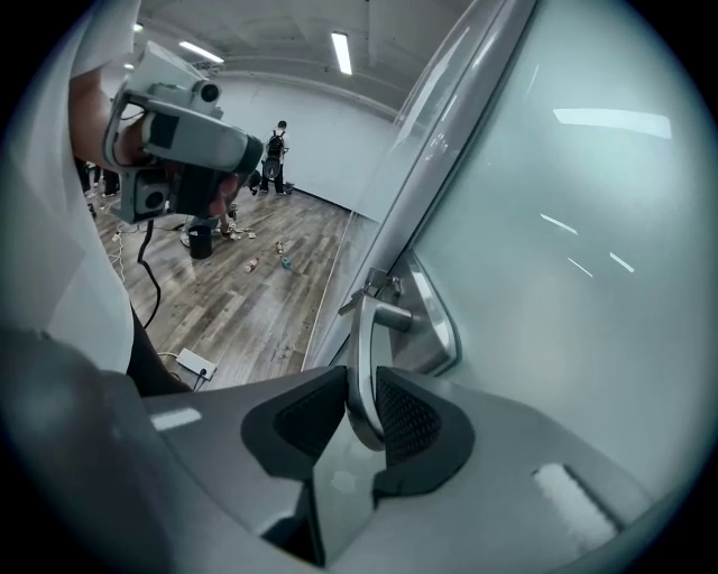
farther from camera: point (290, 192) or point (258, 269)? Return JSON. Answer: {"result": "point (290, 192)"}
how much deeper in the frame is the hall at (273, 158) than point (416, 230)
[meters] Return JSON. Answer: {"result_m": 2.49}
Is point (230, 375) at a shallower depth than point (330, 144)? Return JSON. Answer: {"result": true}
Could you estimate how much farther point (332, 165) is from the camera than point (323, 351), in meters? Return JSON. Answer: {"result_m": 2.88}
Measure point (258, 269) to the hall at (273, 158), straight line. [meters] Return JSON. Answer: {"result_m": 2.75}
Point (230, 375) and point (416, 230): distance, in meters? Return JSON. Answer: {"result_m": 1.17}
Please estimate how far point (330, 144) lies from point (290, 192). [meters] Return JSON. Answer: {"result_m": 1.41}
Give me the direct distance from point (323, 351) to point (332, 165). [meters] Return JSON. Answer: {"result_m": 4.04}
